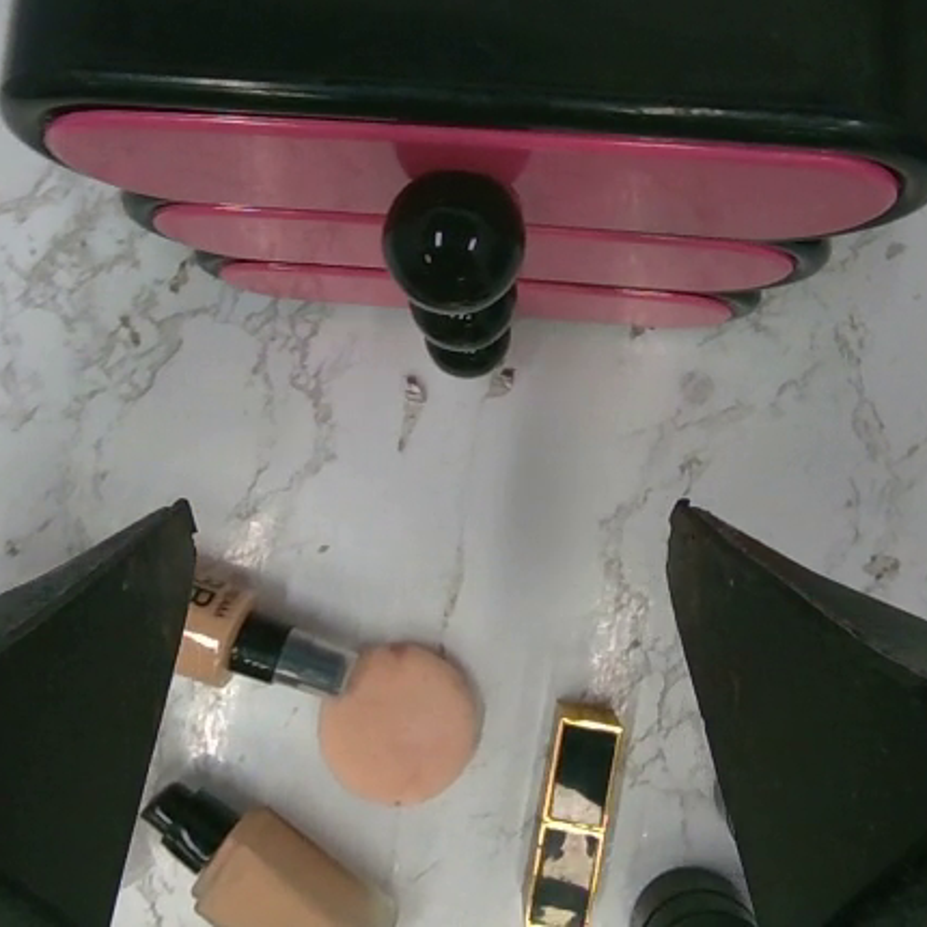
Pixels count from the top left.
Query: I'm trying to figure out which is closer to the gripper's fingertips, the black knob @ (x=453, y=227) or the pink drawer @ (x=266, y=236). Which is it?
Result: The black knob
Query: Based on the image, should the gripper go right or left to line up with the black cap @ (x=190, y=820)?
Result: Left
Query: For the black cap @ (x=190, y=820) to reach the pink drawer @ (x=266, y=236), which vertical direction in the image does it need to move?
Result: Up
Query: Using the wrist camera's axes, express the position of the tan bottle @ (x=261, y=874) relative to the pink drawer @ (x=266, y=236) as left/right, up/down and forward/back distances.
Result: 13 mm left, 212 mm down and 55 mm forward
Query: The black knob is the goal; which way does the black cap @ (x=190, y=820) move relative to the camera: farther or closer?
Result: Closer
